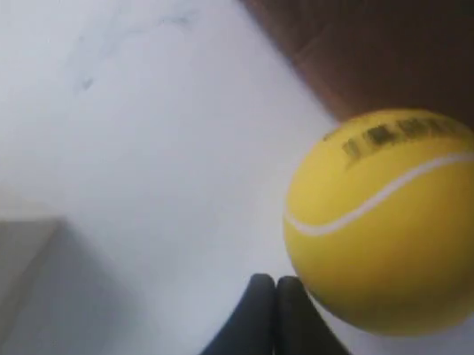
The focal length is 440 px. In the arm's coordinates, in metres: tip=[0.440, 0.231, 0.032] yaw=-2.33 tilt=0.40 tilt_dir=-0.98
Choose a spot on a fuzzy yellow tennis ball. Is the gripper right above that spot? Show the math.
Fuzzy yellow tennis ball: pixel (401, 221)
Going straight down, the gripper lands at: (265, 291)
Error right in the image ≈ 0.023 m
Error up in the image ≈ 0.026 m
Image right, in the arm's axes = (cos(yaw), sin(yaw)) = (cos(-2.33), sin(-2.33)) = (-0.688, -0.725)
Image up, in the arm's axes = (-sin(yaw), cos(yaw)) = (0.725, -0.688)
Move = error right · image right + error up · image up = 0.023 · (-0.688, -0.725) + 0.026 · (0.725, -0.688) = (0.003, -0.035) m
New position = tip + move = (0.440, 0.231) + (0.003, -0.035) = (0.443, 0.196) m
Distance to move = √(0.003² + (-0.035)²) = 0.035 m
Lined up (within 0.02 m)? 0.035 ≥ 0.02, so no
